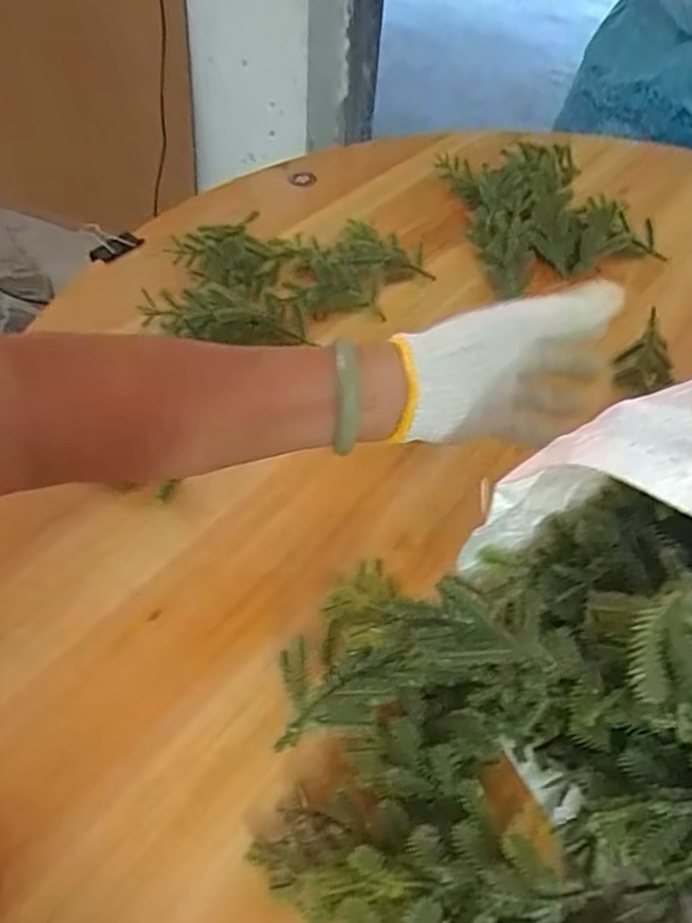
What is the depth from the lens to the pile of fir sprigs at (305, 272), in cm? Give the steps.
Opposite edges: (173, 260), (434, 279)
True span across the view ≈ 24.6 cm
Span in the image = √((434 − 173)² + (279 − 260)²) = 262 px
Focal length ≈ 680 px
Distance = focal length × true span ÷ span in the image = 680 × 24.6 ÷ 262 = 63.8 cm
